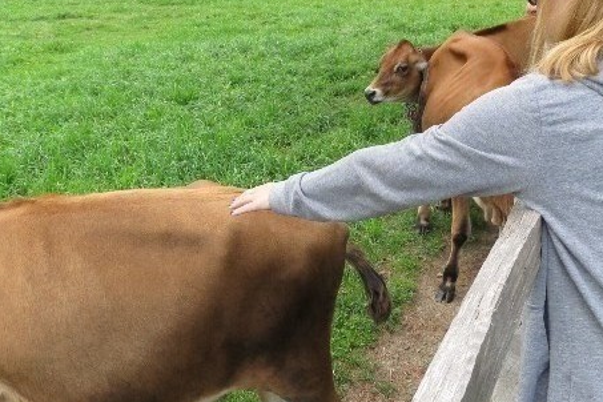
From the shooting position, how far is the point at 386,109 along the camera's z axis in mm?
8252

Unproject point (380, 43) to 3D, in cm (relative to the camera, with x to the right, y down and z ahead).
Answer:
(105, -213, 1090)

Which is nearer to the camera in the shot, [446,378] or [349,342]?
[446,378]

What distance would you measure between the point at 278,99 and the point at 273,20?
6.14 metres

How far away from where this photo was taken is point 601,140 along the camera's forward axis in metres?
1.63

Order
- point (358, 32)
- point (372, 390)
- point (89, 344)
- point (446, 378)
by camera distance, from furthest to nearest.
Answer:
point (358, 32) → point (372, 390) → point (89, 344) → point (446, 378)

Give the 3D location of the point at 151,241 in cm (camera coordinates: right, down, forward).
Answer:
(-53, 14, 278)

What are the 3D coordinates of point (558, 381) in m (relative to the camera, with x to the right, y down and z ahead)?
(0.58, 0.41, 1.81)

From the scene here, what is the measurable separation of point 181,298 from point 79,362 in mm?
450

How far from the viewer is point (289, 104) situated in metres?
8.17

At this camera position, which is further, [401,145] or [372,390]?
[372,390]

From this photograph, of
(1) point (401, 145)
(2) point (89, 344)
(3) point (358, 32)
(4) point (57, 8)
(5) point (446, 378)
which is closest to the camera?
(5) point (446, 378)

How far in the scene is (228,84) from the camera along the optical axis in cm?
899

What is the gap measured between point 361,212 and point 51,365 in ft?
4.77

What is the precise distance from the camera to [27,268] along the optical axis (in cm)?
281

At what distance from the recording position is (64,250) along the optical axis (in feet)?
9.22

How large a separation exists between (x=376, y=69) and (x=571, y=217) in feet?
25.5

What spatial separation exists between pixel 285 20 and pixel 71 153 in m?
7.89

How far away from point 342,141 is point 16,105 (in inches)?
139

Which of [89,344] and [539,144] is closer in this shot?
[539,144]

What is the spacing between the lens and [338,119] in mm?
7912

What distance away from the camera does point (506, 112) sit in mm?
1682

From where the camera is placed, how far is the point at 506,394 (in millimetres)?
2215
